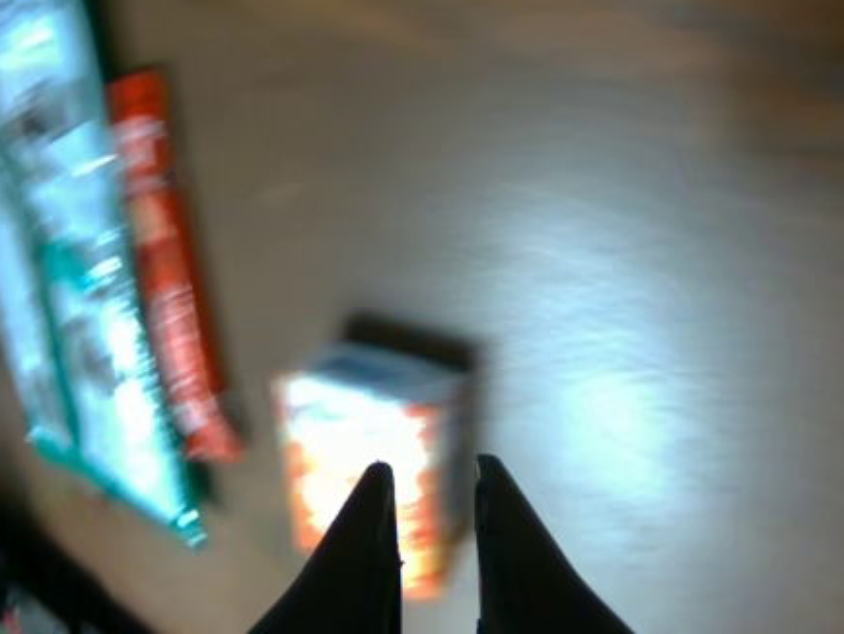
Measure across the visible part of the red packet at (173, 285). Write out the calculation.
Physical span: about 15.7 cm
Edge pixels: (129, 74), (209, 457)
Span in pixels = sqrt((209 - 129)^2 + (457 - 74)^2) = 391 px
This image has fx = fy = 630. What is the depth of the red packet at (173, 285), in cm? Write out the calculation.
Depth = focal length * physical span / span in pixels = 630 * 15.7 / 391 = 25.3 cm
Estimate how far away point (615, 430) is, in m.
0.17
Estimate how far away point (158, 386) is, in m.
0.26
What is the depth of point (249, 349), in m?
0.24
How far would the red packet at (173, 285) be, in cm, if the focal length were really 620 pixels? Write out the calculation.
Depth = focal length * physical span / span in pixels = 620 * 15.7 / 391 = 24.9 cm
